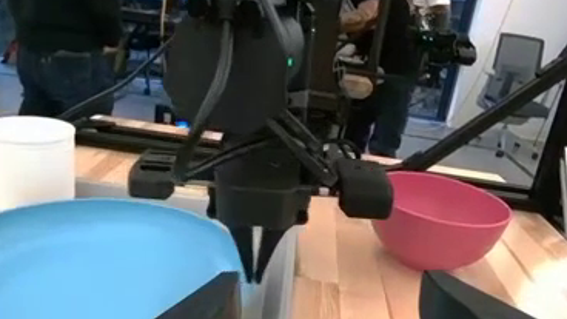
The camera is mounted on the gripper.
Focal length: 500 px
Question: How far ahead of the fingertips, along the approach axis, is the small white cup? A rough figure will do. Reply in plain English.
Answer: Something like 14 inches.

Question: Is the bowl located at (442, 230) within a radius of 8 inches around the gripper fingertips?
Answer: Nope

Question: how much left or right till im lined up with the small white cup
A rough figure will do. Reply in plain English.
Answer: Probably 10 inches left.

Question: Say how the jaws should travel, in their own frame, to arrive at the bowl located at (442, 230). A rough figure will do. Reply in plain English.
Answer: Move 5 inches right, 5 inches down and 13 inches forward.

